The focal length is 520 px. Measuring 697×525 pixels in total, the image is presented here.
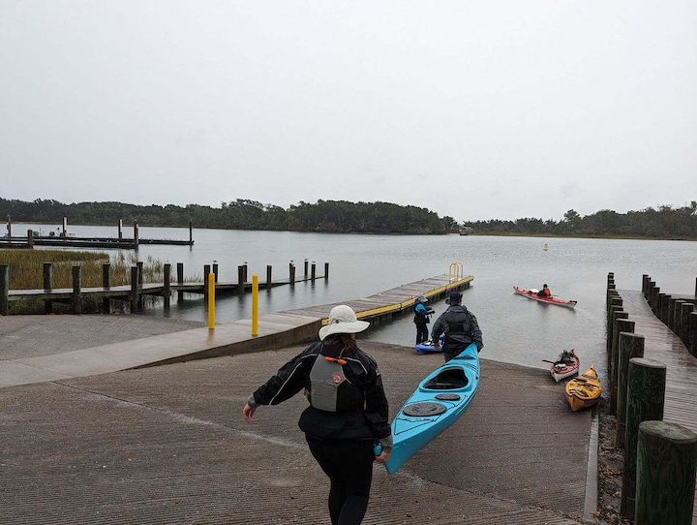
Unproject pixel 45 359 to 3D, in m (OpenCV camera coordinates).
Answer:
(-5.05, 1.62, 8.73)

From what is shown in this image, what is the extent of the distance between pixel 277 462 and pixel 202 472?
733 millimetres

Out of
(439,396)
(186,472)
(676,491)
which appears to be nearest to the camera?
(676,491)

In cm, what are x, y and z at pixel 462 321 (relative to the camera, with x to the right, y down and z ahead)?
(197, 102, 910)

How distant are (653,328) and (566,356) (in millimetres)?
7103

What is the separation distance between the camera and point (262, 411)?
6.92 m

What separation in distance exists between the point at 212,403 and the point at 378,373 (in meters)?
4.24

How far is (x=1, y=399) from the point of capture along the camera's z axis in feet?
21.5

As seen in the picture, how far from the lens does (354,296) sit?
36.1m

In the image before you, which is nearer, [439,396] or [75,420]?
[75,420]

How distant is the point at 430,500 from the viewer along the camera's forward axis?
4.62m

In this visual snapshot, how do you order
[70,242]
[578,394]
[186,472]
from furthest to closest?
[70,242]
[578,394]
[186,472]

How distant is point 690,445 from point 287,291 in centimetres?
3412

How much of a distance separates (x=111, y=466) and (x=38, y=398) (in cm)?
247

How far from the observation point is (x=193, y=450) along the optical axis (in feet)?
17.8

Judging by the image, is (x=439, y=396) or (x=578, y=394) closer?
(x=439, y=396)

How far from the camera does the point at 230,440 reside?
5.80 meters

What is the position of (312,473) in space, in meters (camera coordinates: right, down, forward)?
(-0.35, 2.01, 5.02)

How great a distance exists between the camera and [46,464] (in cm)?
488

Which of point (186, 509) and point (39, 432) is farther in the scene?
point (39, 432)

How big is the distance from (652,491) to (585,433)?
4.17 metres

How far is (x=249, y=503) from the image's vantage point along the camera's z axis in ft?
14.3

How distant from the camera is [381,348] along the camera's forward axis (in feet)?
47.1
